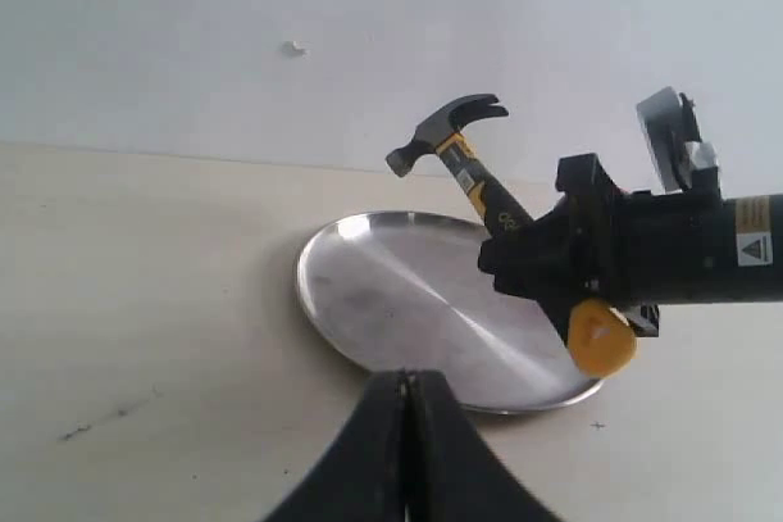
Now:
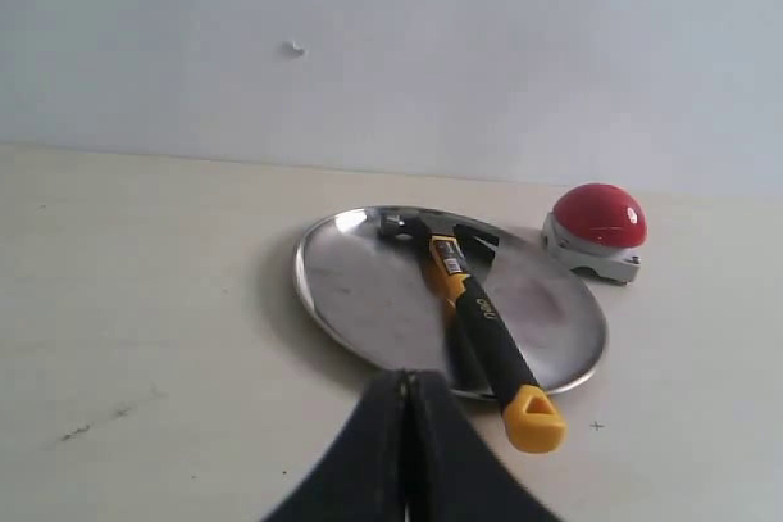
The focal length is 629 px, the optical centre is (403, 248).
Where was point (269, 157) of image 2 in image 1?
[274, 160]
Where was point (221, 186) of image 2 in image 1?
[225, 189]
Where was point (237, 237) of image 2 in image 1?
[241, 240]
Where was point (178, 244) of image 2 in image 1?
[181, 245]
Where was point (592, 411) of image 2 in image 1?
[596, 424]
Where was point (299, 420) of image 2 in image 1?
[300, 426]
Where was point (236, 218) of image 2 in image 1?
[240, 221]
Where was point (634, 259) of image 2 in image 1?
hidden
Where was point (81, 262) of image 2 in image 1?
[83, 261]
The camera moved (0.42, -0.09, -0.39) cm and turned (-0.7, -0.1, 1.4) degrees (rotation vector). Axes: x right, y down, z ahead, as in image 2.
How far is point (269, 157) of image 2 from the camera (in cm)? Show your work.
Same point in image 1: (274, 160)
Lens distortion: small
Without the rotation = (274, 160) rotated by (0.7, 0.1, -1.4) degrees = (273, 155)
Shift in x = 273 - 269 = 4 px, too small to triangulate
Depth by eye ≈ 66.6 cm
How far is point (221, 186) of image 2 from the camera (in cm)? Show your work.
Same point in image 1: (225, 189)
Lens distortion: small
Without the rotation = (225, 189) rotated by (0.7, 0.1, -1.4) degrees = (224, 186)
Shift in x = 224 - 221 = 3 px, too small to triangulate
Depth by eye ≈ 61.0 cm
